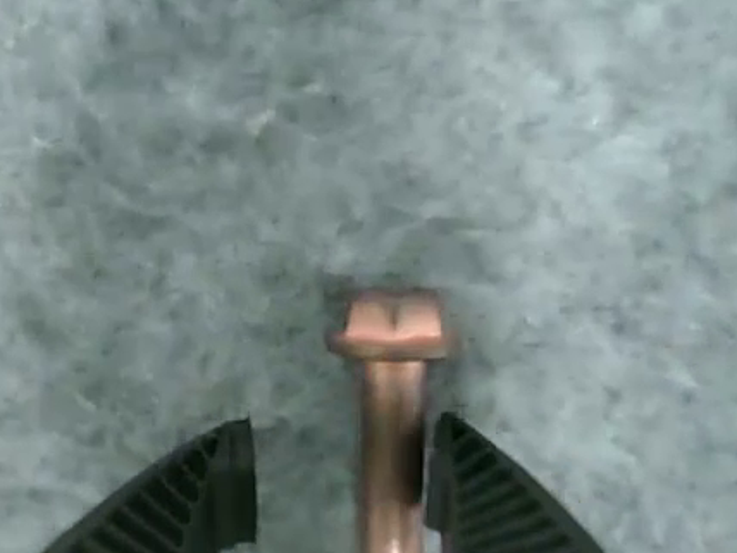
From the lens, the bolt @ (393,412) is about 11.8 cm away.
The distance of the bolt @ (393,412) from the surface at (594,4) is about 7.6 cm.
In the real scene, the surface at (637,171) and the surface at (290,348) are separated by 6.6 cm, point to point.
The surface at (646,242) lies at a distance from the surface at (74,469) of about 10.3 cm.
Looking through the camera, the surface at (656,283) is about 13.7 cm away.
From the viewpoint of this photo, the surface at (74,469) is 12.4 cm away.
